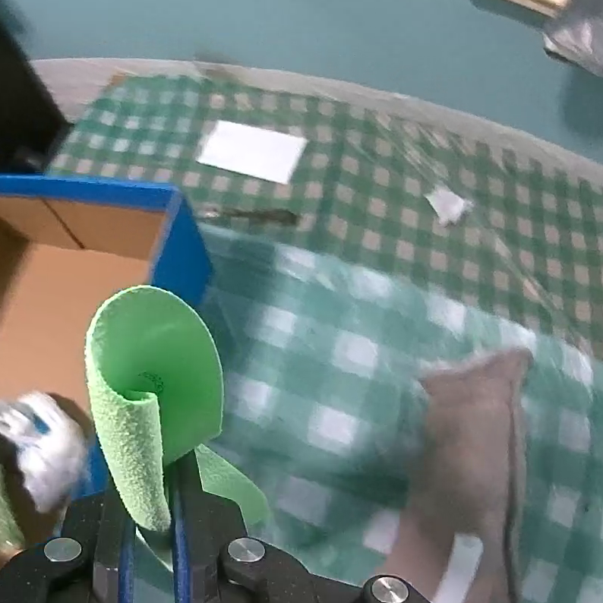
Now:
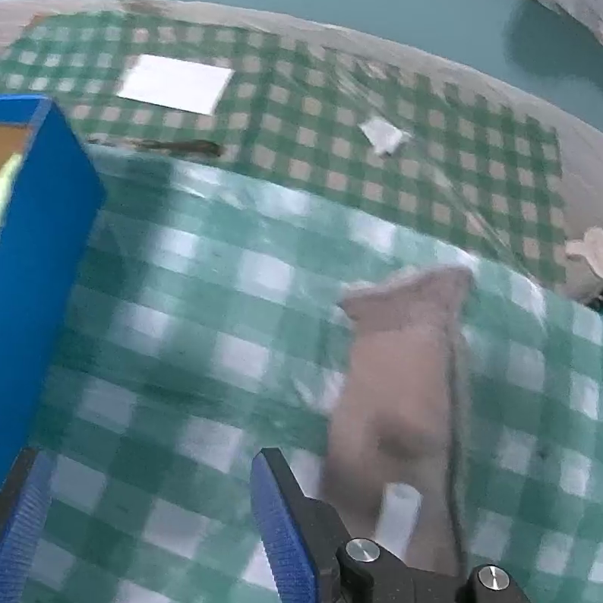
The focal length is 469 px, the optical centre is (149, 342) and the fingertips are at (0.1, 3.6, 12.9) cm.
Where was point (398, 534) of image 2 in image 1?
[462, 579]
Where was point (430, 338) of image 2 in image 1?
[495, 411]
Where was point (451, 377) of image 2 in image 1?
[511, 443]
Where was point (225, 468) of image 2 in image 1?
[317, 521]
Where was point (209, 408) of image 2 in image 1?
[305, 469]
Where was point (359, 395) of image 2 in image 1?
[434, 459]
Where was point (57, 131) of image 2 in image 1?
[184, 219]
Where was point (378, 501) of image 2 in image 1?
[448, 550]
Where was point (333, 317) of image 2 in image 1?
[412, 390]
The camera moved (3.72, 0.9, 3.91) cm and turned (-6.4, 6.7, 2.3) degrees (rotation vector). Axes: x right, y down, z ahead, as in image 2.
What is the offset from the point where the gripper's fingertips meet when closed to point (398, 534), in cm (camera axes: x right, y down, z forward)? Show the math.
Match in image 1: (462, 579)
Lens distortion: too large to triangulate
Estimated depth ≈ 20.3 cm
Right of the camera ≈ 12.9 cm
Down from the camera ≈ 9.9 cm
From the fingertips = (right, down, depth) - fingertips = (12.9, 9.9, 20.3) - (0.1, 3.6, 12.9) = (12.8, 6.3, 7.4) cm
Between the fingers? no
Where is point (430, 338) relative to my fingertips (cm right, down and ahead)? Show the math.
Match in image 1: (495, 411)
Lens distortion: too large to triangulate
Estimated depth ≈ 21.0 cm
Right of the camera ≈ 14.4 cm
Down from the camera ≈ -0.2 cm
From the fingertips = (right, down, depth) - fingertips = (14.4, -0.2, 21.0) - (0.1, 3.6, 12.9) = (14.3, -3.8, 8.1) cm
Between the fingers? no
